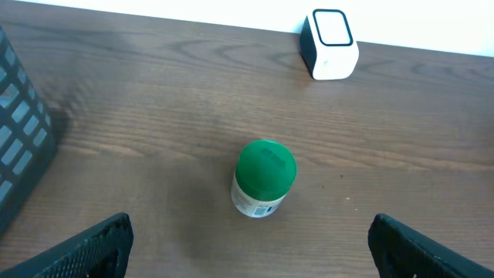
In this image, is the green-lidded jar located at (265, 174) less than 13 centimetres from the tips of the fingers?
No
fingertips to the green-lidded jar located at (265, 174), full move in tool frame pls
Right by 1.7 centimetres, down by 7.9 centimetres and forward by 15.1 centimetres
